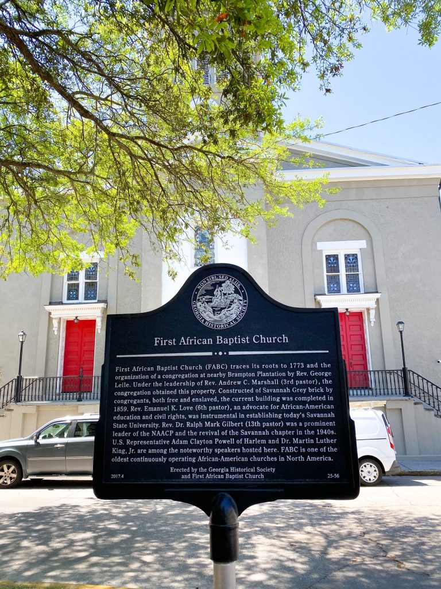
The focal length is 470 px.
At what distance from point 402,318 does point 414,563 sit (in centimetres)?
1313

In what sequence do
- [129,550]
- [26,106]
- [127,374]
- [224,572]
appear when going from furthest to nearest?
[26,106]
[129,550]
[127,374]
[224,572]

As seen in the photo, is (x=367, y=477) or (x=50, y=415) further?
(x=50, y=415)

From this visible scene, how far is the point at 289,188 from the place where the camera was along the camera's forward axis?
10008 mm

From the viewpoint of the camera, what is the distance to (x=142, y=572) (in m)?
5.37

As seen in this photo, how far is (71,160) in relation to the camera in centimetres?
968

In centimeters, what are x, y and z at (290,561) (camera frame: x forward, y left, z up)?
(579, -87, -331)

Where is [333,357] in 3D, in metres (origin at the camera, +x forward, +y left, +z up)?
(3.69, -0.89, -0.50)

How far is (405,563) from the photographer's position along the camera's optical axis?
18.7 ft

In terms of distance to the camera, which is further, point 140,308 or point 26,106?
point 140,308

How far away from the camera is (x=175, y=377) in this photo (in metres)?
3.75

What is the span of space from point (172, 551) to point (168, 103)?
720cm

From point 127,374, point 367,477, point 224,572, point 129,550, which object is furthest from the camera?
point 367,477

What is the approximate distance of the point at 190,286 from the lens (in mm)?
3945

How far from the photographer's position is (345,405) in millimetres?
3533

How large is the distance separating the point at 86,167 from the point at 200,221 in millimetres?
2611

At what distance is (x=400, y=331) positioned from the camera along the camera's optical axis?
16859mm

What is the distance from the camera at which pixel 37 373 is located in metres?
18.3

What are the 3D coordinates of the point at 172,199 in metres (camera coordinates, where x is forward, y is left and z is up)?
(10.64, 1.09, 2.17)

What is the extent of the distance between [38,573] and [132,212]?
6154 mm

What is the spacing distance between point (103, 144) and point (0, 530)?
7.12 meters

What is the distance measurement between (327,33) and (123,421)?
6.60 metres
